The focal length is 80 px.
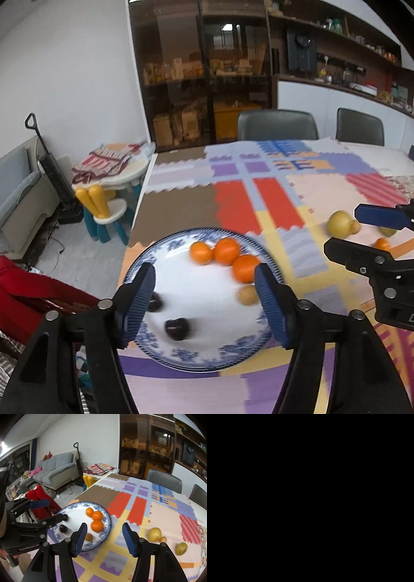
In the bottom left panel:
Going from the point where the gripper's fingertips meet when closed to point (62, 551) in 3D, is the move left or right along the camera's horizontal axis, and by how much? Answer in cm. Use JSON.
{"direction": "left", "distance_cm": 4.1}

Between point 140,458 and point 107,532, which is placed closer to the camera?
point 107,532

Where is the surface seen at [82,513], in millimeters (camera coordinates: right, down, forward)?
(-85, 41, 302)

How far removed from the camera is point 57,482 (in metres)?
1.510

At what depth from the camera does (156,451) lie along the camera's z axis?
2.602 ft

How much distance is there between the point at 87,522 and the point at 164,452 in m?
1.321

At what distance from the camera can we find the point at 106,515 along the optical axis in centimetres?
28.8

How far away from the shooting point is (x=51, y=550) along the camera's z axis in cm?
5.9

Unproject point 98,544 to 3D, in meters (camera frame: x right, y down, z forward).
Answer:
(-0.018, 0.115, 0.202)

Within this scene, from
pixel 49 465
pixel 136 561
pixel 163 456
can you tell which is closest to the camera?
pixel 136 561

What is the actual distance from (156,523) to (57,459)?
2693 millimetres

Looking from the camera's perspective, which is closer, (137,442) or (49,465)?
(137,442)

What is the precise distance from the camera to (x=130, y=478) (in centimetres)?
56.9

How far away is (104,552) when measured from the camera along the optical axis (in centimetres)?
19.4

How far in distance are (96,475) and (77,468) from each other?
3.273ft

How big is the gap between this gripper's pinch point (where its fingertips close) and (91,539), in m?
0.118

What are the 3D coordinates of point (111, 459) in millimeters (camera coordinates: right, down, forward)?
(137, -884, 1440)

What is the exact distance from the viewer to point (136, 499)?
1.225ft

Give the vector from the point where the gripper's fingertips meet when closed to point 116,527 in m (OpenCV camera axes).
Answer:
(0.039, 0.046, 0.131)

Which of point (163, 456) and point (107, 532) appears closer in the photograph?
point (107, 532)

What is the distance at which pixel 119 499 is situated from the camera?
374 millimetres

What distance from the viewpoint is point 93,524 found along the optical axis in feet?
0.761

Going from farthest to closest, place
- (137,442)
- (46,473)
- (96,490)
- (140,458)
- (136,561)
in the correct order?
(46,473) > (140,458) > (137,442) > (96,490) > (136,561)

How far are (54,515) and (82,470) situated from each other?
1914mm

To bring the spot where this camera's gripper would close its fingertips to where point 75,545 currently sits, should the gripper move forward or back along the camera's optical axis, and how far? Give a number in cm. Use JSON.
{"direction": "back", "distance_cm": 5.8}

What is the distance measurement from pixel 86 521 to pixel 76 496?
4.770 ft

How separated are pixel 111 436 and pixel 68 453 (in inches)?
49.17
